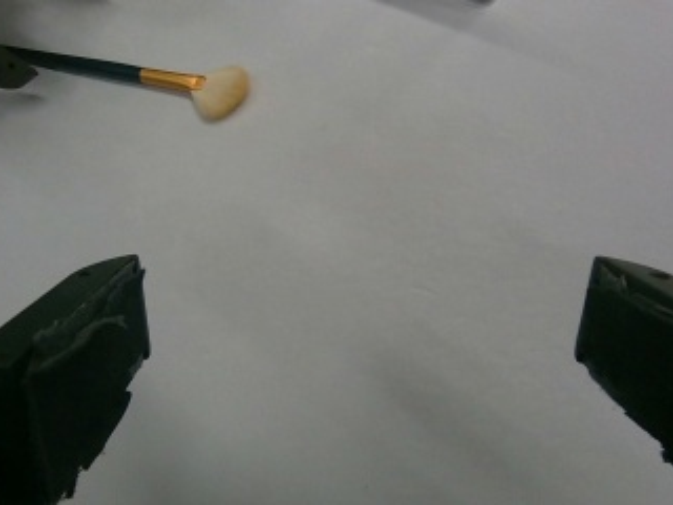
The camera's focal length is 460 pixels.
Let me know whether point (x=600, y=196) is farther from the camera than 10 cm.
Yep
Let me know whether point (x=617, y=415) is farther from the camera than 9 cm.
Yep
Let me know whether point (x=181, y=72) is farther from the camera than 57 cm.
Nope
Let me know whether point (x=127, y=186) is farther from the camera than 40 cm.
Nope
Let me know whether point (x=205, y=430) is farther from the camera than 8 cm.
Yep
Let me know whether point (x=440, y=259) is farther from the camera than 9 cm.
Yep
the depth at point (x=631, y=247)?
17.0 cm
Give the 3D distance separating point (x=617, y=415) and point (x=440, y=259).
7.4 cm
